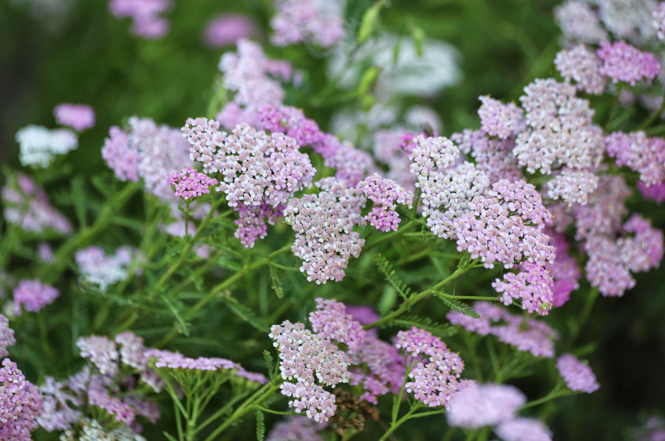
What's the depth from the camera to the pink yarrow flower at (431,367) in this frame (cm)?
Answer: Roughly 43.3 cm.
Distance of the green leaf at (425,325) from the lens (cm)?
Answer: It's roughly 44.5 cm from the lens.
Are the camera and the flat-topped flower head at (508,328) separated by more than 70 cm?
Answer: no
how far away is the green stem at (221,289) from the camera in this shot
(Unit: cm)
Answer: Somewhere near 46.7 cm.
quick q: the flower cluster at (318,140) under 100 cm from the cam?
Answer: yes
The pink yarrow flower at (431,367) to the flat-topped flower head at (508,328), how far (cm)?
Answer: Somewhere around 8.0 cm.
